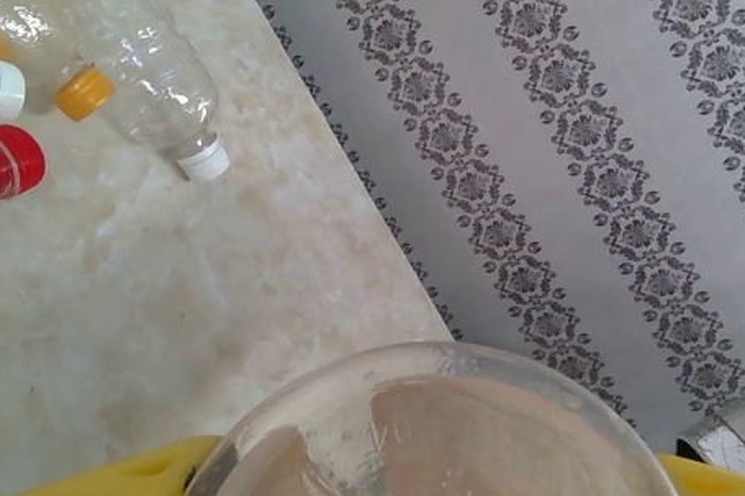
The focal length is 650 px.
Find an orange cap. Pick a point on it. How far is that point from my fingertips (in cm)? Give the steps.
Where the fingertips would meet: pixel (431, 479), depth: about 9.4 cm
Orange cap: pixel (89, 87), depth: about 34.6 cm
Ahead = object depth - fingertip depth = 34.6 - 9.4 = 25.2 cm
Right of the fingertips: about -18.3 cm
Down from the fingertips: about -11.9 cm
Distance = sqrt(ahead^2 + right^2 + down^2) = sqrt(25.2^2 + (-18.3)^2 + (-11.9)^2) = 33.3 cm
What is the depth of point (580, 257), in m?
0.682
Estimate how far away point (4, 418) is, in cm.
28.5
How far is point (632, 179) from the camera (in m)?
0.636
